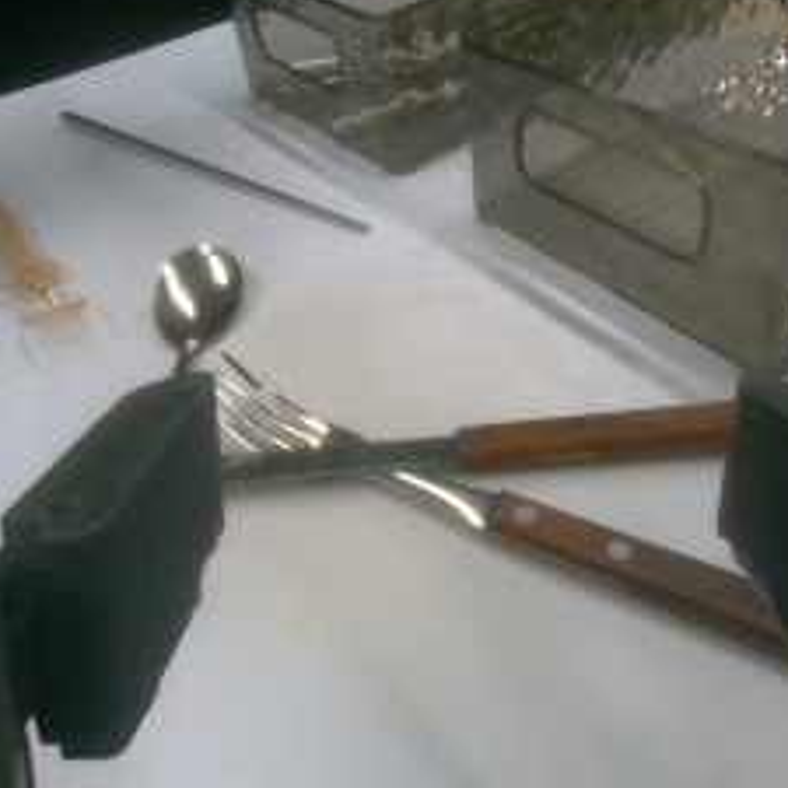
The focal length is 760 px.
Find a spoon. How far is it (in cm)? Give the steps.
Location: (197, 288)
Endpoints: (162, 332), (231, 258)
Span in the image = √((231 - 162)² + (332 - 258)²) = 101 px
Real span ≈ 4.1 cm
Depth = focal length · real span / span in the image = 760 · 4.1 / 101 = 30.9 cm
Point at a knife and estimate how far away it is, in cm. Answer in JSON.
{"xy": [677, 429], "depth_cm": 22.5}
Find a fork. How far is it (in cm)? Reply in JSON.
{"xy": [656, 576], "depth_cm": 19.1}
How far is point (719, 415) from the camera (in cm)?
22.6
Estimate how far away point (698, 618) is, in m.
0.188
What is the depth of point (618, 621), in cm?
19.4
